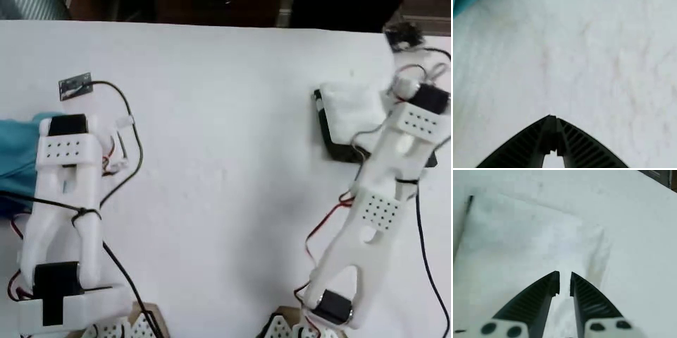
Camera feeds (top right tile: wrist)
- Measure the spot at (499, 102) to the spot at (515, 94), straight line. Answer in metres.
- Approx. 0.015 metres
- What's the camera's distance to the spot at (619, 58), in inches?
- Approx. 7.5 inches
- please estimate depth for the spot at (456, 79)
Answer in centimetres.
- Approx. 18.8 centimetres
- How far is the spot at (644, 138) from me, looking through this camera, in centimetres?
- Approx. 20.8 centimetres
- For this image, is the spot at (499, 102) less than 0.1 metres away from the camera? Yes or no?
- No
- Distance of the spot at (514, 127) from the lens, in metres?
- Approx. 0.200 metres
